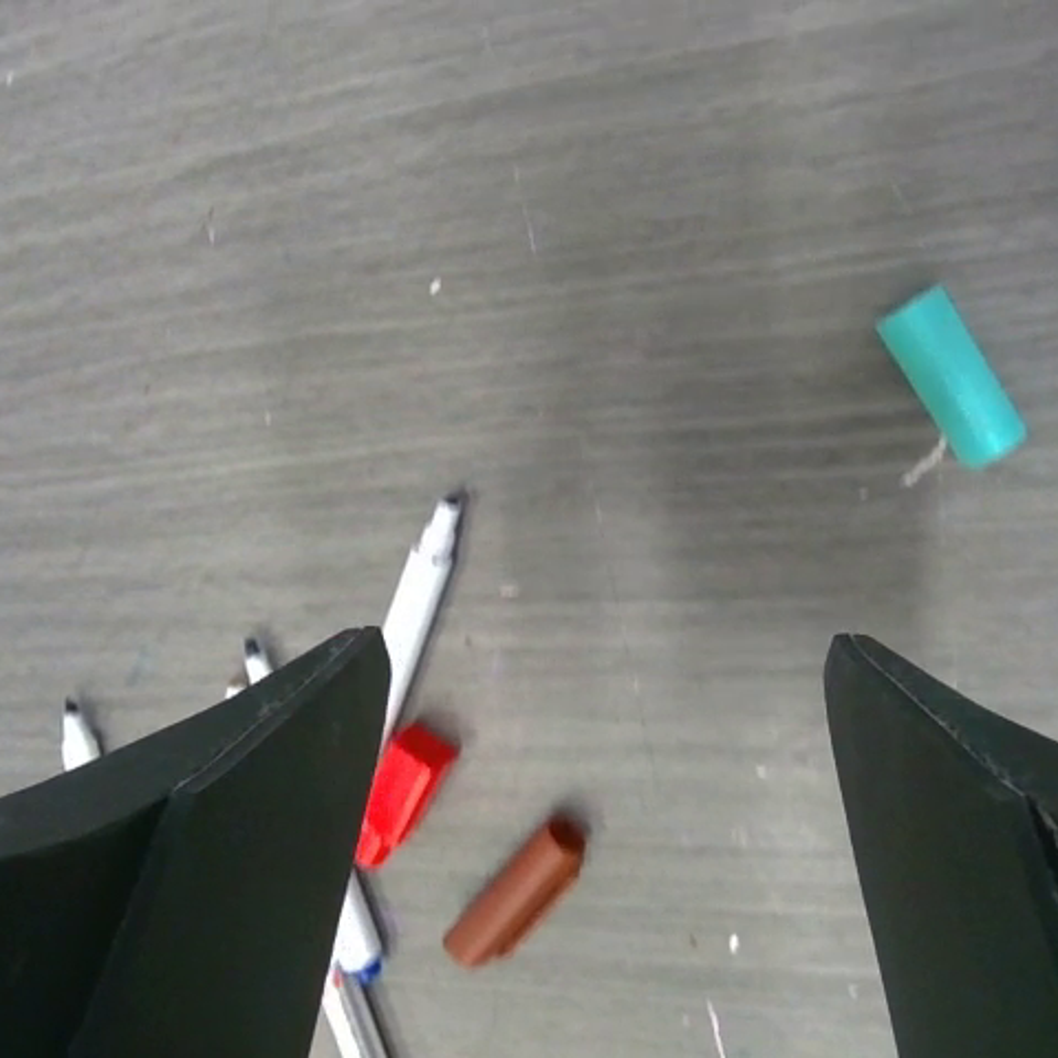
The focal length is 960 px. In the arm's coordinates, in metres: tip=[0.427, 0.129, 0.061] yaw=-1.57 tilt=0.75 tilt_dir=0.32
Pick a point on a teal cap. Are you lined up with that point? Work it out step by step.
Teal cap: pixel (924, 336)
Where the gripper would land if it went straight down: (666, 593)
Error right in the picture ≈ 0.047 m
Error up in the picture ≈ 0.050 m
Picture right, in the arm's axes = (cos(yaw), sin(yaw)) = (cos(-1.57), sin(-1.57)) = (0.001, -1.000)
Picture up, in the arm's axes = (-sin(yaw), cos(yaw)) = (1.000, 0.001)
Move = error right × picture right + error up × picture up = 0.047 × (0.001, -1.000) + 0.050 × (1.000, 0.001) = (0.050, -0.047) m
New position = tip + move = (0.427, 0.129) + (0.050, -0.047) = (0.477, 0.082) m
Distance to move = √(0.050² + (-0.047)²) = 0.069 m
Lined up (within 0.02 m)? 0.069 ≥ 0.02, so no
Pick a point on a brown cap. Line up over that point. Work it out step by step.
Brown cap: pixel (536, 876)
Where the gripper would land if it went straight down: (666, 593)
Error right in the picture ≈ -0.027 m
Error up in the picture ≈ -0.062 m
Picture right, in the arm's axes = (cos(yaw), sin(yaw)) = (cos(-1.57), sin(-1.57)) = (0.001, -1.000)
Picture up, in the arm's axes = (-sin(yaw), cos(yaw)) = (1.000, 0.001)
Move = error right × picture right + error up × picture up = -0.027 × (0.001, -1.000) + (-0.062) × (1.000, 0.001) = (-0.062, 0.027) m
New position = tip + move = (0.427, 0.129) + (-0.062, 0.027) = (0.365, 0.156) m
Distance to move = √((-0.062)² + 0.027²) = 0.068 m
Lined up before the move (within 0.02 m)? 0.068 ≥ 0.02, so no
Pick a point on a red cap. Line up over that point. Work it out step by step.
Red cap: pixel (419, 754)
Where the gripper would land if it went straight down: (666, 593)
Error right in the picture ≈ -0.053 m
Error up in the picture ≈ -0.037 m
Picture right, in the arm's axes = (cos(yaw), sin(yaw)) = (cos(-1.57), sin(-1.57)) = (0.001, -1.000)
Picture up, in the arm's axes = (-sin(yaw), cos(yaw)) = (1.000, 0.001)
Move = error right × picture right + error up × picture up = -0.053 × (0.001, -1.000) + (-0.037) × (1.000, 0.001) = (-0.037, 0.053) m
New position = tip + move = (0.427, 0.129) + (-0.037, 0.053) = (0.390, 0.182) m
Distance to move = √((-0.037)² + 0.053²) = 0.065 m
Lined up before the move (within 0.02 m)? 0.065 ≥ 0.02, so no
